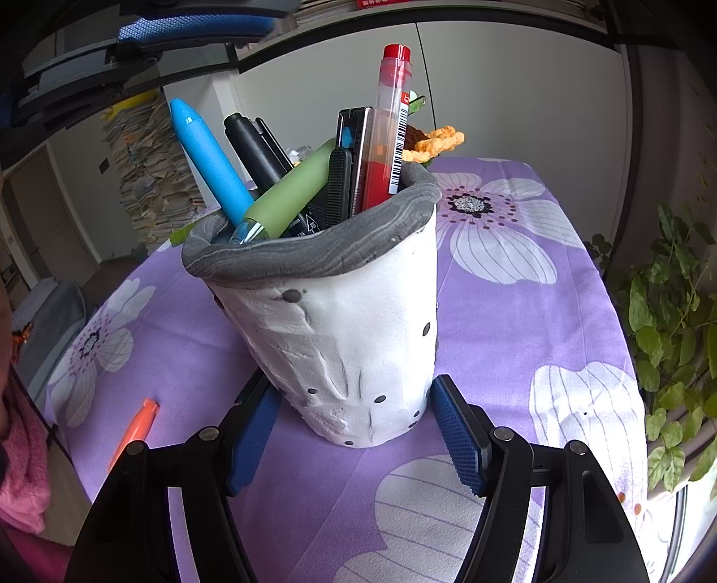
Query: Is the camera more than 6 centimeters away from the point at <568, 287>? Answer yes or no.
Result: Yes.
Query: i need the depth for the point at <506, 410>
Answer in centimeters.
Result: 10.6 centimeters.
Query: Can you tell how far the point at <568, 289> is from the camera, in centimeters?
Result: 14.7 centimeters.
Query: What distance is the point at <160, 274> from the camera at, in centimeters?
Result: 29.5 centimeters.
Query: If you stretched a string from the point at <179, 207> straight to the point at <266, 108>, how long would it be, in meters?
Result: 0.692 meters.
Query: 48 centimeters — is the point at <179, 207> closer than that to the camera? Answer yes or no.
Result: No.
